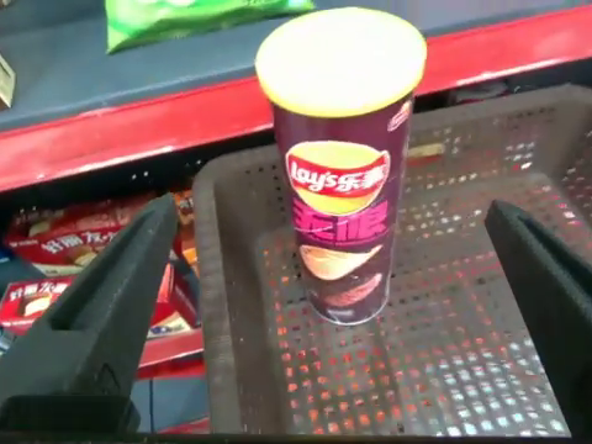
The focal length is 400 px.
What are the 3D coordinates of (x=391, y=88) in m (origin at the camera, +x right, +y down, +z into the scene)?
(0.037, -0.051, 0.153)

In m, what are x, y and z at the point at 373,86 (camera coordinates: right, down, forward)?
(0.030, -0.052, 0.155)

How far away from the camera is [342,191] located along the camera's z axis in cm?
19.1

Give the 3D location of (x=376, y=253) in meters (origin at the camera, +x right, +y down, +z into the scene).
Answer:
(0.049, 0.019, 0.243)

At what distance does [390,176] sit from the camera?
0.195 m

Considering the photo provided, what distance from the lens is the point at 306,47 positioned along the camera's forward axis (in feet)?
0.567

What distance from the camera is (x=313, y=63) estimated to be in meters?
0.166

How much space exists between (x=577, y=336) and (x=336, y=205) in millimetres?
128

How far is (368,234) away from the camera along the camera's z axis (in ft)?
0.728

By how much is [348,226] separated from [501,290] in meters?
0.216

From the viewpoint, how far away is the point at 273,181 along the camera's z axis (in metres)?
0.353

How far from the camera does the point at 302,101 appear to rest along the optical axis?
15.6 cm

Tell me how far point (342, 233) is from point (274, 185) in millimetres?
150

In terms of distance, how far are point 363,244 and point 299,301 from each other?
0.148 metres

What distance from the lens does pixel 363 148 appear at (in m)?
0.170

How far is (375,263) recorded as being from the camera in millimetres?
255
